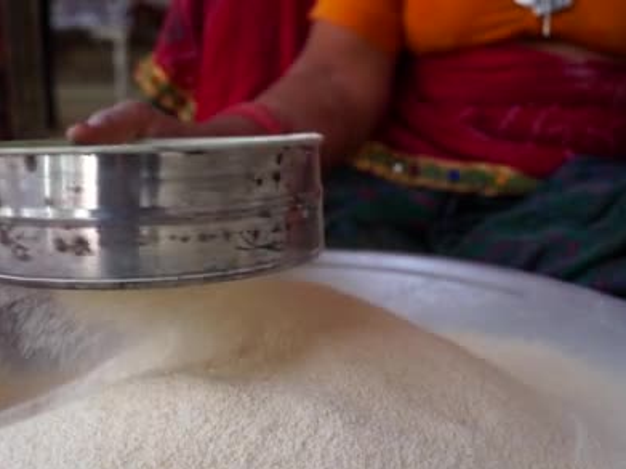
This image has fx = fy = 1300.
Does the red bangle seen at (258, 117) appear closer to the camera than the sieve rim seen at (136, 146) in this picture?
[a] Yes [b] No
b
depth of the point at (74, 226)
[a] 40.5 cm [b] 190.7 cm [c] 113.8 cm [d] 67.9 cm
d
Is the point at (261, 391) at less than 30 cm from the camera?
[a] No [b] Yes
a
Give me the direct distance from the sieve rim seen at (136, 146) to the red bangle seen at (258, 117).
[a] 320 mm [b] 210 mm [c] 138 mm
a
